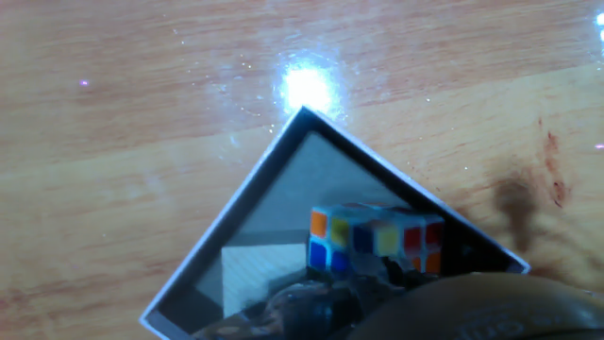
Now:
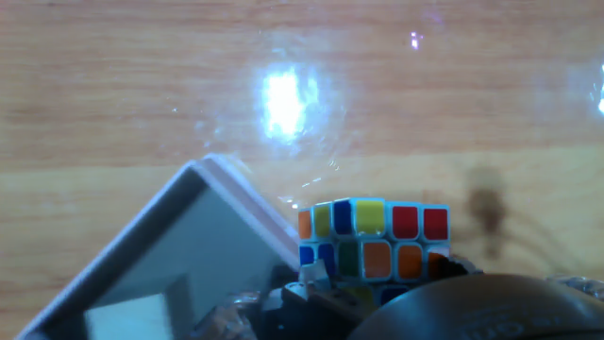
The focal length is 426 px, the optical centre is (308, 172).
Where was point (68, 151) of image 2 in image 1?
[145, 128]
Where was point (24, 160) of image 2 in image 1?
[99, 143]
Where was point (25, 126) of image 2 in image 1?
[95, 107]
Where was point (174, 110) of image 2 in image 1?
[249, 67]
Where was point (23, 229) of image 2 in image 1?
[110, 216]
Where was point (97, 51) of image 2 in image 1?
[159, 15]
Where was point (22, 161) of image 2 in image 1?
[98, 146]
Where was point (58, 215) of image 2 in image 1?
[145, 197]
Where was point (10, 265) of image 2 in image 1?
[102, 257]
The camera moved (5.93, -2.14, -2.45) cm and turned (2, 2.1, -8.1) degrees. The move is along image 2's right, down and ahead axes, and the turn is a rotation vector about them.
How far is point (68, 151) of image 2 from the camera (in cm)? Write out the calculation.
Match in image 1: (145, 128)
Lens distortion: small
Corrected for the turn = (145, 128) rotated by (-2, -2.1, 8.1) degrees = (134, 119)
Parallax in x = 134 - 68 = 66 px
Pixels from centre = 134 - 308 = -174 px
Depth = (focal length · move right - pixels from centre · move ahead) / parallax = (426 · 5.93 - (-174) · (-2.45)) / 66 = (2526.18 - 426.3) / 66 = 2099.88 / 66 = 31.8 cm
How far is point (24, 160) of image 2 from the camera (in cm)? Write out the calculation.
Match in image 1: (99, 143)
Lens distortion: small
Corrected for the turn = (99, 143) rotated by (-2, -2.1, 8.1) degrees = (85, 127)
Parallax in x = 85 - 24 = 61 px
Pixels from centre = 85 - 308 = -223 px
Depth = (focal length · move right - pixels from centre · move ahead) / parallax = (426 · 5.93 - (-223) · (-2.45)) / 61 = (2526.18 - 546.35) / 61 = 1979.83 / 61 = 32.5 cm
